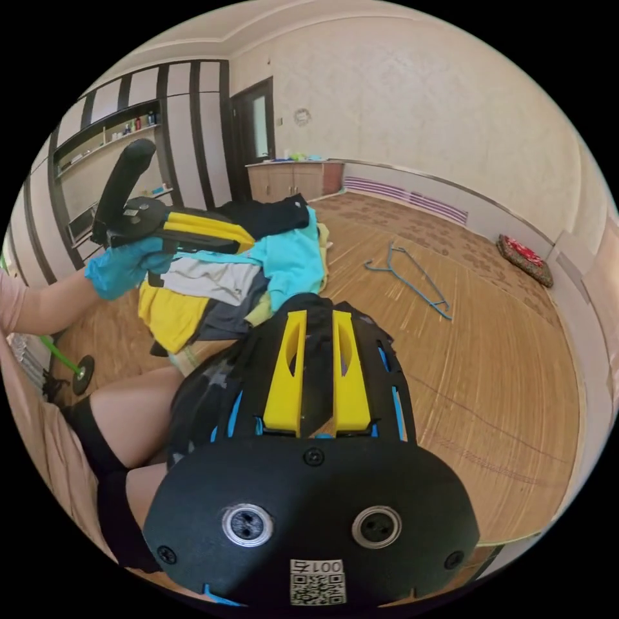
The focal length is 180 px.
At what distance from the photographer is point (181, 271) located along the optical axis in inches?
18.28

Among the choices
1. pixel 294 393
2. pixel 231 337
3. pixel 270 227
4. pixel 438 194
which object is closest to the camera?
pixel 294 393

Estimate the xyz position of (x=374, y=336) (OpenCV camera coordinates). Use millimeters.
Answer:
(34, 12, 94)

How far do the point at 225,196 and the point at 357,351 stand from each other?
10.919 feet

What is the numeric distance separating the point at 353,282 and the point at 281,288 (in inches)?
8.95

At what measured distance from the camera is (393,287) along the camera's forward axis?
0.534 metres

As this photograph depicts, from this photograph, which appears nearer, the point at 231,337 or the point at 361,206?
the point at 231,337

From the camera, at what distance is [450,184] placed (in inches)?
41.35

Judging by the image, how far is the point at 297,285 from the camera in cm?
47.3

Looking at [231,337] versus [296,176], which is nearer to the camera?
[231,337]

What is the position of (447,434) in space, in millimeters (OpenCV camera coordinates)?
(265, 235, 242)

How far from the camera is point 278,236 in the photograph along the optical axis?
0.514m

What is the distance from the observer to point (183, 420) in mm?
234

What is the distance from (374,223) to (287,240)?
69.6 centimetres

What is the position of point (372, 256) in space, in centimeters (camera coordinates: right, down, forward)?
(24.0, -22.3, 66.3)

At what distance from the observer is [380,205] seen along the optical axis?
4.287 feet

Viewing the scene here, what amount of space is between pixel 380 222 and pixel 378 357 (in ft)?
3.687

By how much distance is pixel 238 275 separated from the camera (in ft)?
1.541

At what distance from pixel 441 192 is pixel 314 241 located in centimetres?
157.9

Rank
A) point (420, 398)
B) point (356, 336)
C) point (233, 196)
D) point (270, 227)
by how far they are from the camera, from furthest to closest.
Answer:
point (233, 196), point (270, 227), point (420, 398), point (356, 336)

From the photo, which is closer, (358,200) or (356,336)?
(356,336)

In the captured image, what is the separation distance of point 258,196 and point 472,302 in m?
2.329

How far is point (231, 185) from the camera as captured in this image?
2.369 meters
